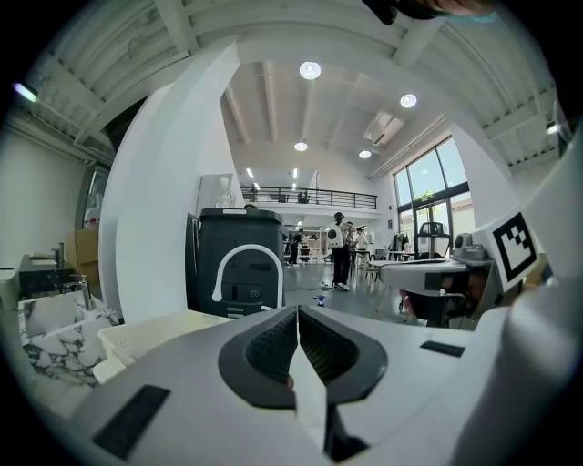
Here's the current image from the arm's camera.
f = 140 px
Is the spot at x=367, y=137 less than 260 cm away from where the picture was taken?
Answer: nope
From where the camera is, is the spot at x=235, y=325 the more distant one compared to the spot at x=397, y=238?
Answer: nope
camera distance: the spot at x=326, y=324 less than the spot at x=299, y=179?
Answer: yep
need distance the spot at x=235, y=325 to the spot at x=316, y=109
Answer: 583 cm
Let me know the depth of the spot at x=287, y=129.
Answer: 480 cm
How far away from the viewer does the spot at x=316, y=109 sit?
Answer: 373 cm
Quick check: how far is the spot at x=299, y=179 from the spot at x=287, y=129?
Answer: 220 cm
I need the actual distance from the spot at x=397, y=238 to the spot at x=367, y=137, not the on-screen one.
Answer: 407 cm
